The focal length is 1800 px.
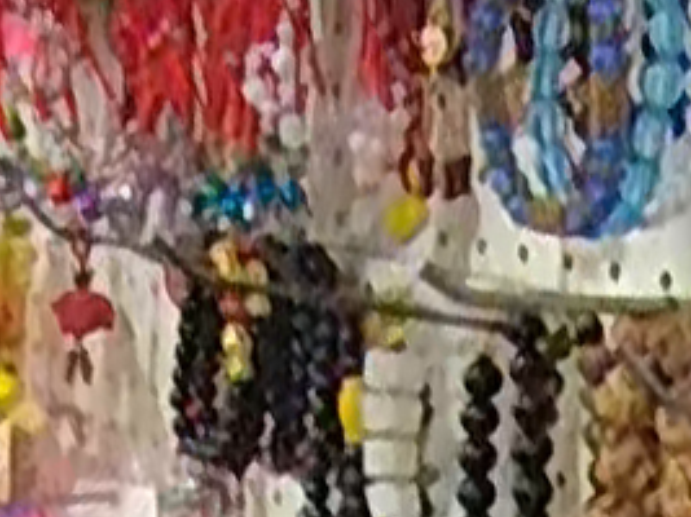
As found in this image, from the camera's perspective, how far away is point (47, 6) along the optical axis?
25.73 inches

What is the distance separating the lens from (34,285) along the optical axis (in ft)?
3.206

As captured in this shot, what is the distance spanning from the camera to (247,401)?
2.193ft

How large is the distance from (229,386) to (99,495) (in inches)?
7.46

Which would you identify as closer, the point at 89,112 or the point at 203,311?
the point at 203,311

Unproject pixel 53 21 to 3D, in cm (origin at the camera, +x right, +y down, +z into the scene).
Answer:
(-10.3, -8.4, 66.2)

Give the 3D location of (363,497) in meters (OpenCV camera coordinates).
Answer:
(0.006, 0.080, 0.600)

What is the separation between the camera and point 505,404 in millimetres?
516

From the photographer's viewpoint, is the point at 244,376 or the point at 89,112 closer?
the point at 244,376

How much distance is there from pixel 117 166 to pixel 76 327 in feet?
0.659

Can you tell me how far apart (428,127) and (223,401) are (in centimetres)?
13.4

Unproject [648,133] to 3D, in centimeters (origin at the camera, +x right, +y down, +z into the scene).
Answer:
(6.3, -2.6, 37.6)

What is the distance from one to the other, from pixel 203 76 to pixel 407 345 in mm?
176

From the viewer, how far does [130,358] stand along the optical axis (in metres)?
0.873

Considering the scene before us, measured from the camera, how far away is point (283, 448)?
0.663 m

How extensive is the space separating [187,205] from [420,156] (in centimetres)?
13.7

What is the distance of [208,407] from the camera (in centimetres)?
68.2

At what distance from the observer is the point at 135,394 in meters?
0.893

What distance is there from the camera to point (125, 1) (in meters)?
0.681

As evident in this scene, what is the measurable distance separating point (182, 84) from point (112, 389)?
0.220 m
